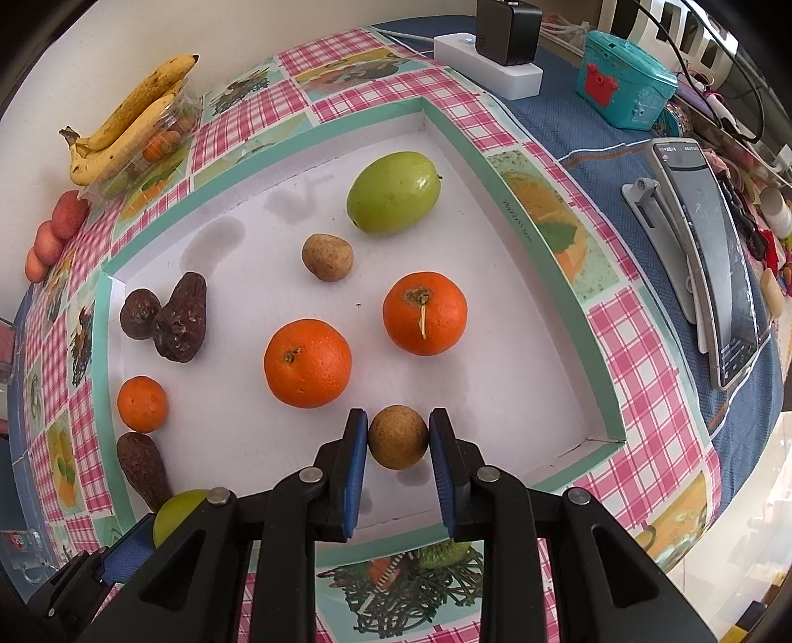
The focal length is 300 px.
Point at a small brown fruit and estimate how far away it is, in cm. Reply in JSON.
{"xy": [397, 437], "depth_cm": 11.1}
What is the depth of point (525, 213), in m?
0.124
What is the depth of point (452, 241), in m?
0.155
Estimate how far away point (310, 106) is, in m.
0.198
